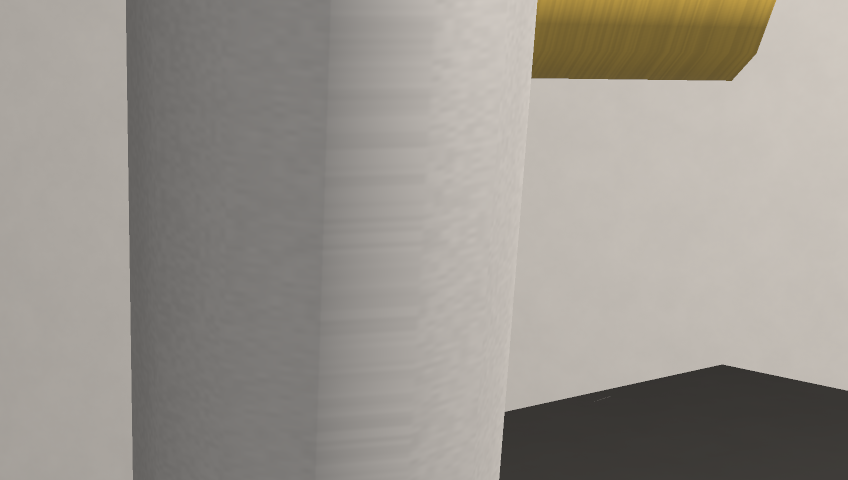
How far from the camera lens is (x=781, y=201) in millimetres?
2216

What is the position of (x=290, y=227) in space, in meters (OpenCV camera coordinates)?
(-0.019, -0.002, 0.203)

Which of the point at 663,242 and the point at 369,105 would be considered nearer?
the point at 369,105

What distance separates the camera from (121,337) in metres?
2.47

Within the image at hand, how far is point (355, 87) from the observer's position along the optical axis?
0.645 feet

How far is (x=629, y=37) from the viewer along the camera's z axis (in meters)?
0.38

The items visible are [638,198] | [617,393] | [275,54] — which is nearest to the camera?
[275,54]

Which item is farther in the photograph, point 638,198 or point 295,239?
point 638,198

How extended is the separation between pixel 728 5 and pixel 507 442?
74.7cm

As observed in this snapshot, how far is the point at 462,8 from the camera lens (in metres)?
0.20

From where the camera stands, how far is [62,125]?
96.04 inches

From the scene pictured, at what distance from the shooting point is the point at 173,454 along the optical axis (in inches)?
8.82

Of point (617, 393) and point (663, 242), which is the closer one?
point (617, 393)

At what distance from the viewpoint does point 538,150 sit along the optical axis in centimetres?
228.2

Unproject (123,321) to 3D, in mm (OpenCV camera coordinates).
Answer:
(-506, 137, 2461)

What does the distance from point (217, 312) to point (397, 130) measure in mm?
38

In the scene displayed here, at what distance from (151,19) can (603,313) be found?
2117 millimetres

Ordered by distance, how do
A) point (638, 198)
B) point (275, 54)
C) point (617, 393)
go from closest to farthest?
point (275, 54) → point (617, 393) → point (638, 198)

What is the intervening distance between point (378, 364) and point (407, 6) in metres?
0.05

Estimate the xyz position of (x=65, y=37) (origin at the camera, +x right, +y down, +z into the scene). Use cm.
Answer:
(-59.4, -33.5, 241.9)

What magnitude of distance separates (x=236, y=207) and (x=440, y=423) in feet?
0.15

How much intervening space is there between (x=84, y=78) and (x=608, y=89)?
865 millimetres

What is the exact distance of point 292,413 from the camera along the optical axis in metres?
0.21
